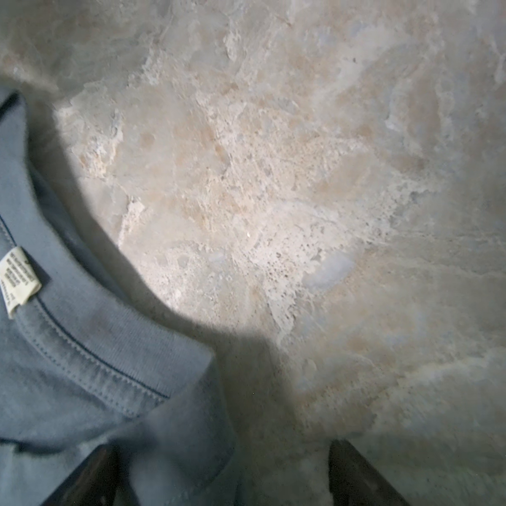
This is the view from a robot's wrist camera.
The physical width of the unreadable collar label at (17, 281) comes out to 1.5 cm.
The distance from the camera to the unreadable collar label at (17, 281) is 10.8 cm.
